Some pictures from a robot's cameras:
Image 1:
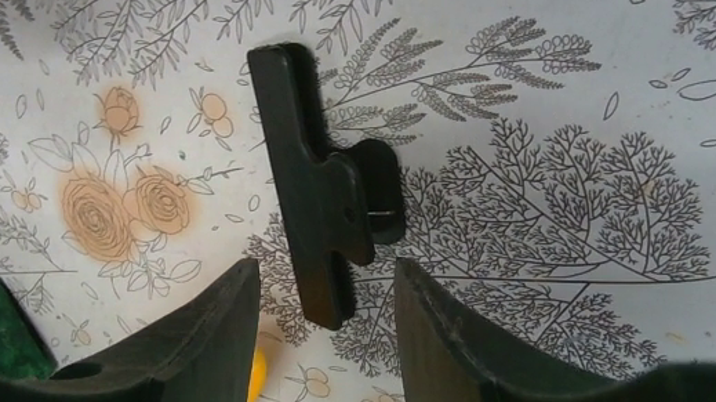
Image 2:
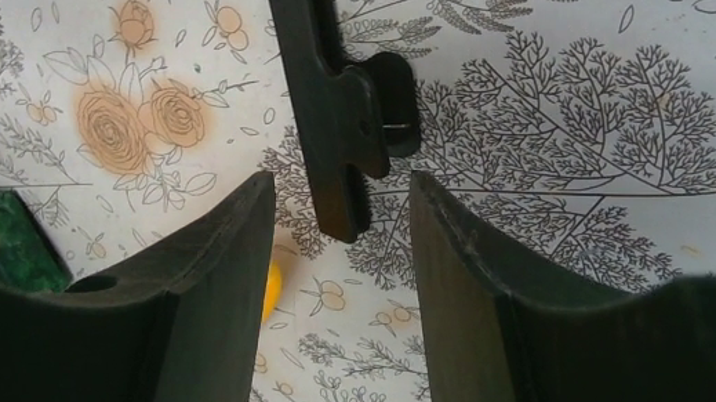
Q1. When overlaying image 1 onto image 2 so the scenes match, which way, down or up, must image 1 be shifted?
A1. up

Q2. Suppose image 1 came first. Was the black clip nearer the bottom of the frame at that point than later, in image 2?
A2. yes

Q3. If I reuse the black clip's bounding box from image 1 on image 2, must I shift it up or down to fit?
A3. up

